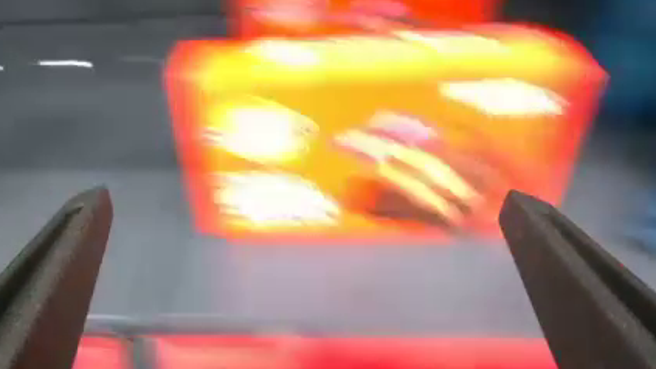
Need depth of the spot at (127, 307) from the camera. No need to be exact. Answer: about 0.25 m
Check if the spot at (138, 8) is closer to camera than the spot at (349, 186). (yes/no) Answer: no
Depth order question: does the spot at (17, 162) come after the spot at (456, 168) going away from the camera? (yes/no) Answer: yes
